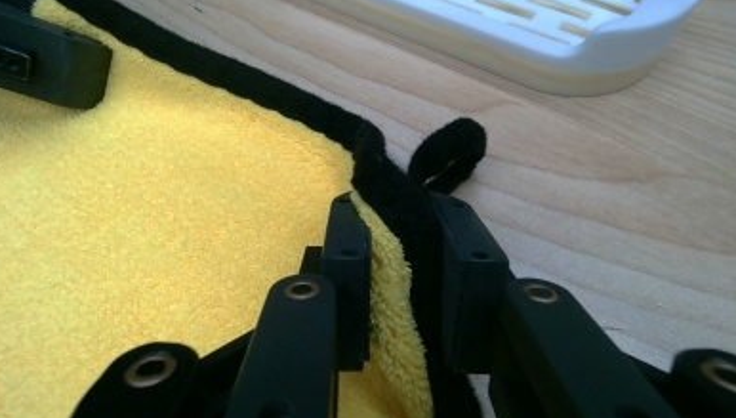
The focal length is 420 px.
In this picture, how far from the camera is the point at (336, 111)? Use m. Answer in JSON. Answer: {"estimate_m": 0.113}
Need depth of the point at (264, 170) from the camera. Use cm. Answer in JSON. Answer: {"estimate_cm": 11.1}
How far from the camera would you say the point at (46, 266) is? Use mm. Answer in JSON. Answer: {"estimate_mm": 99}
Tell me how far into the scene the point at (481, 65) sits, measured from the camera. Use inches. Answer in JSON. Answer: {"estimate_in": 5.8}
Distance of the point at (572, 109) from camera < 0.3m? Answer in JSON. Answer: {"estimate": true}
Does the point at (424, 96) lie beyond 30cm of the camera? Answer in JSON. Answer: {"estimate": false}
